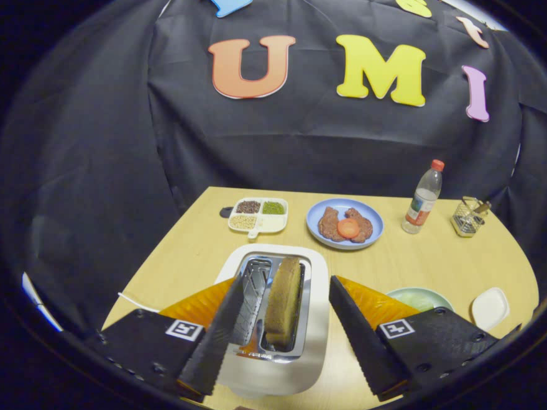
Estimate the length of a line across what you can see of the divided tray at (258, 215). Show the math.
True size ≈ 15.7 cm
Edges: (229, 218), (287, 218)
Size in pixels = 287 − 229 = 58 px
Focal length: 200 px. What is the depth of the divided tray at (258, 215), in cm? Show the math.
Distance = focal length × true size ÷ size in pixels = 200 × 15.7 ÷ 58 = 54.1 cm
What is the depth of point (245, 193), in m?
0.682
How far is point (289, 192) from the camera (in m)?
0.694
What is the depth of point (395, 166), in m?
0.725
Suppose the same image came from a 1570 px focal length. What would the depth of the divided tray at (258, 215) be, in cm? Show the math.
Distance = focal length × true size ÷ size in pixels = 1570 × 15.7 ÷ 58 = 425.0 cm
